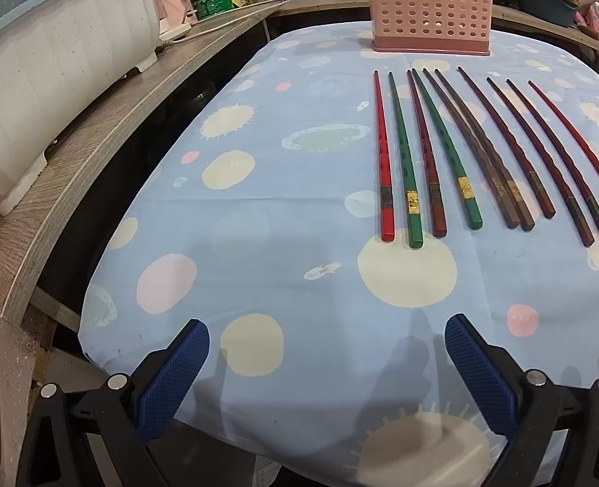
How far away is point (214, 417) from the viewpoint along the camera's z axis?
12.2 cm

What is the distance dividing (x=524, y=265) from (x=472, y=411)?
0.087m

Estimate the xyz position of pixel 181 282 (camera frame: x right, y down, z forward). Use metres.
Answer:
(-0.076, 0.025, 0.175)

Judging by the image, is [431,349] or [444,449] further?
[431,349]

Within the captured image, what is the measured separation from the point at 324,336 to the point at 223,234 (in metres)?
0.097

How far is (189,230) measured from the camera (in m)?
0.201

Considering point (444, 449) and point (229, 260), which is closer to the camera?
point (444, 449)

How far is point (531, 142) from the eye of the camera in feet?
0.585

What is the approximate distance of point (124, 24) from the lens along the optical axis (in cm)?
24.2

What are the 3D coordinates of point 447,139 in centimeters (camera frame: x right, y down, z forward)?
(11.5, -8.2, 19.5)

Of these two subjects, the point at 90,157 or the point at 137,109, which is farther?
the point at 137,109

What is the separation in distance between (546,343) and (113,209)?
75.6cm

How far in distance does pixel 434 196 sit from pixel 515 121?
0.147m

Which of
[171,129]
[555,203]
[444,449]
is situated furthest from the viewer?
[171,129]

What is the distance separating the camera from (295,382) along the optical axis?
0.126 meters

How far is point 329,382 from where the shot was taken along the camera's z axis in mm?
122

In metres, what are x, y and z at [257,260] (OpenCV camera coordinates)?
(-0.025, 0.010, 0.172)

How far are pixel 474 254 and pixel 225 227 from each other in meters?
0.159

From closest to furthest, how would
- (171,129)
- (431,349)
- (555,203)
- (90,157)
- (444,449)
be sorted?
1. (444,449)
2. (431,349)
3. (555,203)
4. (90,157)
5. (171,129)

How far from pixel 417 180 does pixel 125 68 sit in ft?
1.294

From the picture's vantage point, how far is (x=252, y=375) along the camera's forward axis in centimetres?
13.1

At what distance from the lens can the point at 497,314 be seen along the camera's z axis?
0.388 feet

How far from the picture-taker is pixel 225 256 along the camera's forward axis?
17.9 cm
